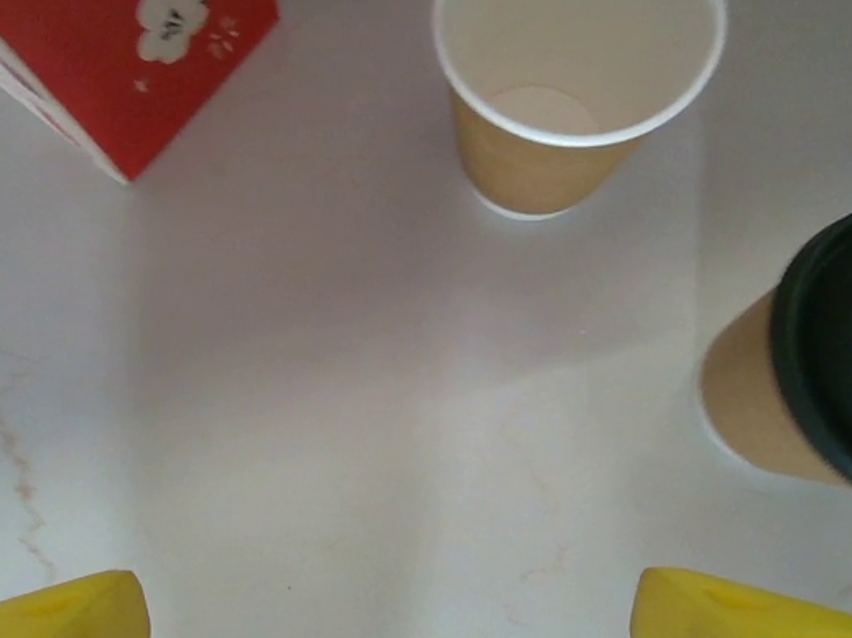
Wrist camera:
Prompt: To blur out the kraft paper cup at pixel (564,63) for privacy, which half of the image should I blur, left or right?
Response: Right

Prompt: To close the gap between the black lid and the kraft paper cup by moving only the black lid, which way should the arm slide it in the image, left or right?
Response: Left

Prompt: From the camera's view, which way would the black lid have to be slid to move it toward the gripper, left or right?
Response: Left

